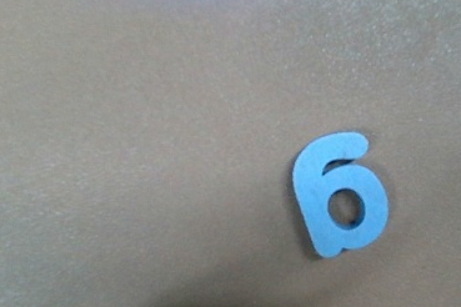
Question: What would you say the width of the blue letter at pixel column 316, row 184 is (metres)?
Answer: 0.022 m

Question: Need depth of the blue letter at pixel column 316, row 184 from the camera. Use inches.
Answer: 5.3 in

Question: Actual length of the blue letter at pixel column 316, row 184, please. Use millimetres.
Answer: 33 mm

